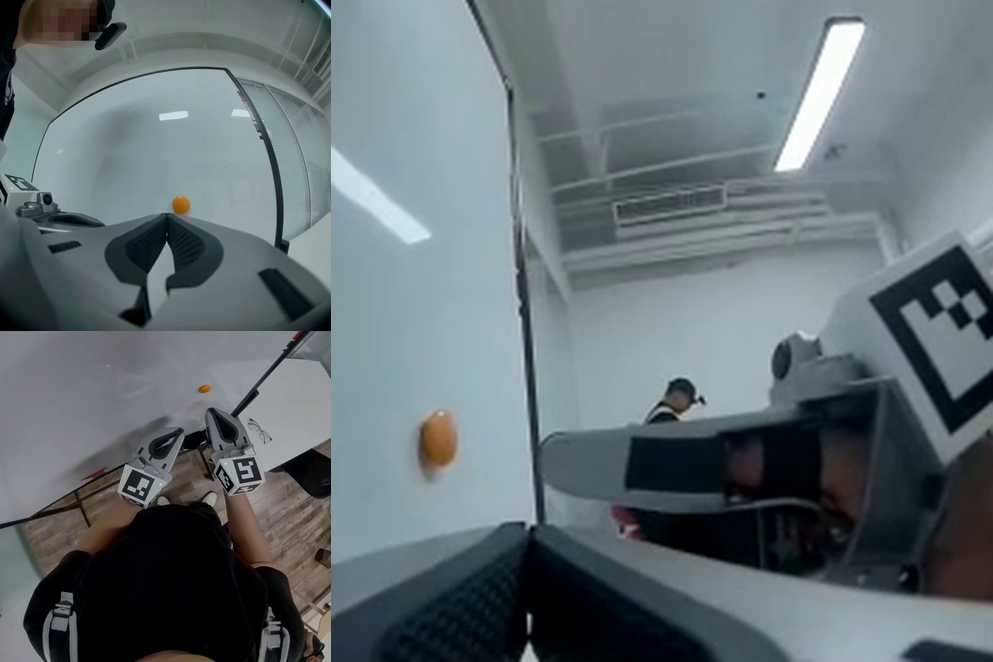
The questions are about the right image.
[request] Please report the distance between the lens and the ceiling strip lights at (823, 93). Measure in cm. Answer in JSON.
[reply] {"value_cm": 219.8}
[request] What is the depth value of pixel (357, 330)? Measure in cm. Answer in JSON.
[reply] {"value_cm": 14.3}
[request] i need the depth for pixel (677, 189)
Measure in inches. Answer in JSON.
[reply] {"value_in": 134.8}
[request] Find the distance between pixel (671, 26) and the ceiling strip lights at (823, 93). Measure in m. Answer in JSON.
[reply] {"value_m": 0.954}
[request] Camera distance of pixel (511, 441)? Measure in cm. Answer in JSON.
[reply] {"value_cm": 33.7}
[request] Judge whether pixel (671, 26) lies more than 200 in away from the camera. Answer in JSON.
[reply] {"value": false}
